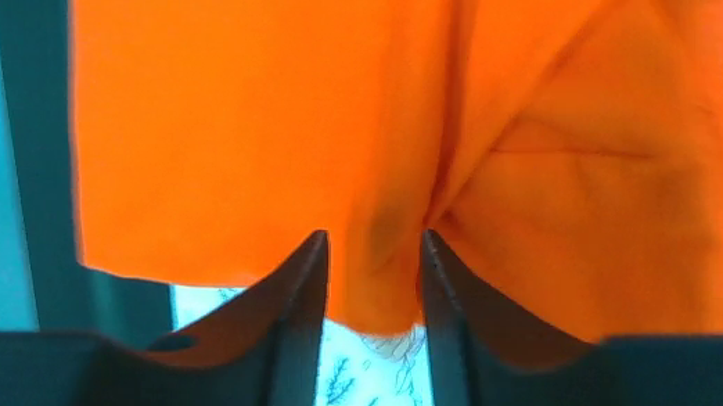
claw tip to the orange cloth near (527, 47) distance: 6.9 centimeters
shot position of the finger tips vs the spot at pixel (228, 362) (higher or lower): higher
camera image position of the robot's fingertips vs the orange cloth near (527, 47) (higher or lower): lower
